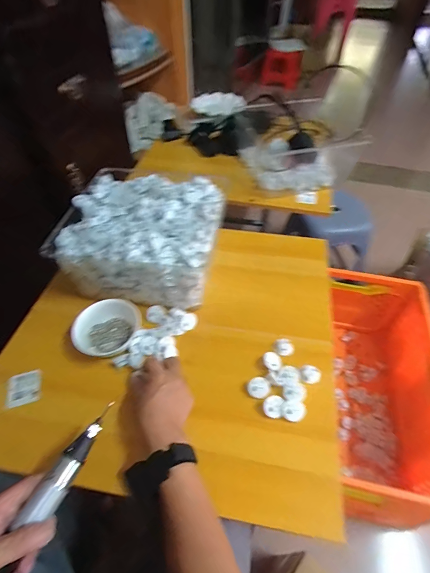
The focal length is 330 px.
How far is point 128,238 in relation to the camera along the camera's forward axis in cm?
57.4

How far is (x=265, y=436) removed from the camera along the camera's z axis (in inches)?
20.15

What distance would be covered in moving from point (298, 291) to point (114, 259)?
379mm

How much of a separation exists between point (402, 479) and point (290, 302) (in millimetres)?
576

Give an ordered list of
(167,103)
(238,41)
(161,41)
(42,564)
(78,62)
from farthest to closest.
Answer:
(238,41), (167,103), (161,41), (78,62), (42,564)

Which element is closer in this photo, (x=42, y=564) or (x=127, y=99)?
(x=42, y=564)

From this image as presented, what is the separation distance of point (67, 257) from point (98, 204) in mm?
149

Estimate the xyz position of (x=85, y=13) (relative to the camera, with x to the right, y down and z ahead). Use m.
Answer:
(-0.252, -0.533, 0.638)

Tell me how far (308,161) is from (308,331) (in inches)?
20.59

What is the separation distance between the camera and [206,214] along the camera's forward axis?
2.111 feet

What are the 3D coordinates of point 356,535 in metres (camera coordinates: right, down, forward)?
(0.331, 0.584, 0.766)

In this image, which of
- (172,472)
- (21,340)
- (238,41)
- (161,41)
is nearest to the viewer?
(172,472)

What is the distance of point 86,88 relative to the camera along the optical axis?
791 mm

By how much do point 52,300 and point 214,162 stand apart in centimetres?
64.1

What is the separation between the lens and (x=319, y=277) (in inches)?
28.27

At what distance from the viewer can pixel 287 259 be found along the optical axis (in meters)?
0.752

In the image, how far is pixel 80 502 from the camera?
634 millimetres

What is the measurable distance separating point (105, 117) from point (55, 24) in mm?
440

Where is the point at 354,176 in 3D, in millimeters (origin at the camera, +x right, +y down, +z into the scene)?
(849, -670, 1993)

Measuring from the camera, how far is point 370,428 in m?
0.928

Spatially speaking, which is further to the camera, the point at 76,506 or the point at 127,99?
the point at 127,99

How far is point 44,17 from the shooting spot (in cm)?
47.1

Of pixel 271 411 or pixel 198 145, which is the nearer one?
pixel 271 411
